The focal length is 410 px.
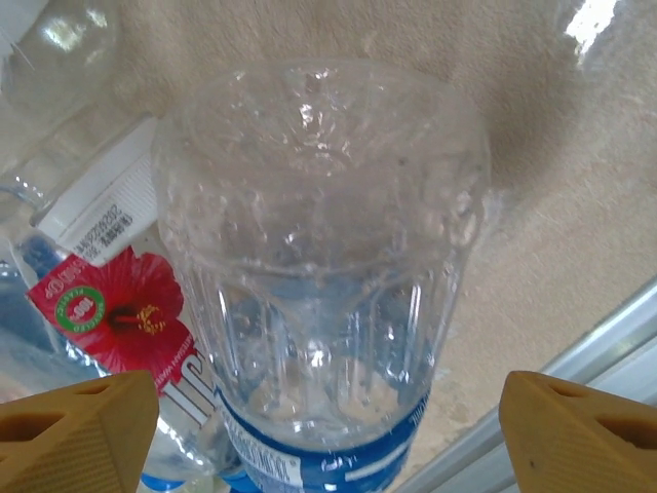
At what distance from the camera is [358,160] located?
0.362 ft

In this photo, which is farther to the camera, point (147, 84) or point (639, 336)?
point (639, 336)

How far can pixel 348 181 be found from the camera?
0.112m

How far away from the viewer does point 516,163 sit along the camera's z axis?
10.5 centimetres

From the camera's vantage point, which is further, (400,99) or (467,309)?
(467,309)

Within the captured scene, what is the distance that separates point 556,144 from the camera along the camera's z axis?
100mm

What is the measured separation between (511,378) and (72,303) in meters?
0.115

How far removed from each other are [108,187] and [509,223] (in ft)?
0.347

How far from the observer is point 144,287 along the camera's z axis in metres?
0.129

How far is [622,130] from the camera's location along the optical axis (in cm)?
9.5

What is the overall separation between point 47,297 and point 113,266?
19 millimetres

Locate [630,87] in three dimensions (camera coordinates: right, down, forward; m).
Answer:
(0.068, -0.035, 0.089)

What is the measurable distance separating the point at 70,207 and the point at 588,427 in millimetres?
112

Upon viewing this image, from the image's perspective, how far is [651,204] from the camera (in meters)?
0.105

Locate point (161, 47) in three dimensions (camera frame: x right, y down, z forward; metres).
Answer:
(-0.042, -0.050, 0.103)

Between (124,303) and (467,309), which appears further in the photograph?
(467,309)

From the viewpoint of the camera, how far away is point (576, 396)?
0.077 metres

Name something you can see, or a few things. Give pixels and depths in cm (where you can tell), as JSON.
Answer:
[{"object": "red flower label", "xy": [113, 308], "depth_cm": 12.0}, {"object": "clear blue-labelled bottle", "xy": [323, 267]}]
